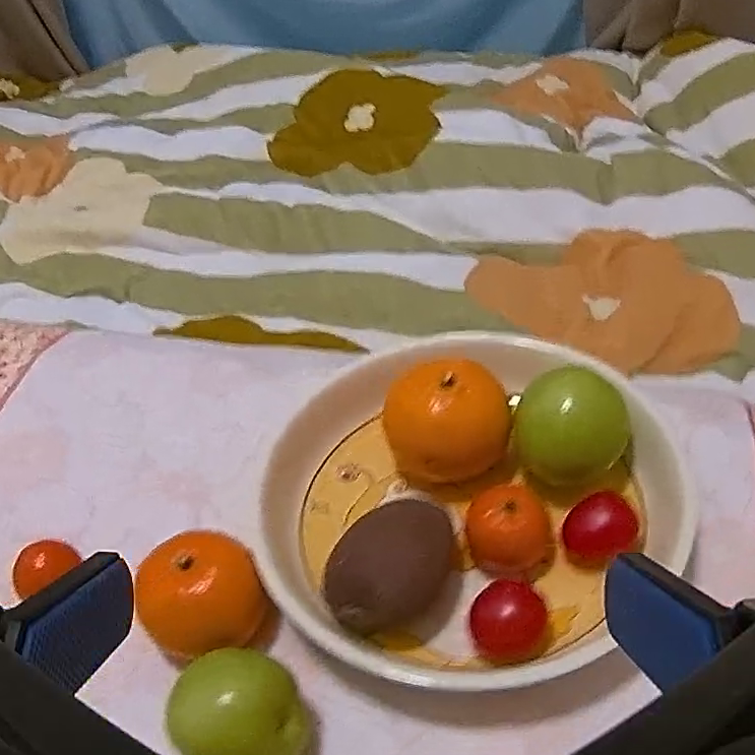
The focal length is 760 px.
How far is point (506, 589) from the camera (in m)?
0.29
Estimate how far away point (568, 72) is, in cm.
112.3
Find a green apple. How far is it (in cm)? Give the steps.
Location: (571, 426)
Opposite edges: (565, 365), (577, 487)
Size in pixels = √((577 − 565)² + (487 − 365)²) = 123 px
Actual size ≈ 5.6 cm
Depth = focal length × actual size ÷ size in pixels = 760 × 5.6 ÷ 123 = 34.6 cm
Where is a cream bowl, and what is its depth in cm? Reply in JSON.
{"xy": [662, 456], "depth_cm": 33.4}
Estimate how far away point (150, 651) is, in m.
0.32
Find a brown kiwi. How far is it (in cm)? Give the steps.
Location: (389, 563)
Opposite edges: (329, 609), (454, 527)
Size in pixels = √((454 − 329)² + (609 − 527)²) = 149 px
Actual size ≈ 6.1 cm
Depth = focal length × actual size ÷ size in pixels = 760 × 6.1 ÷ 149 = 31.1 cm
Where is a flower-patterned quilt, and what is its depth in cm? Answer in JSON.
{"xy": [352, 203], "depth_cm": 91.1}
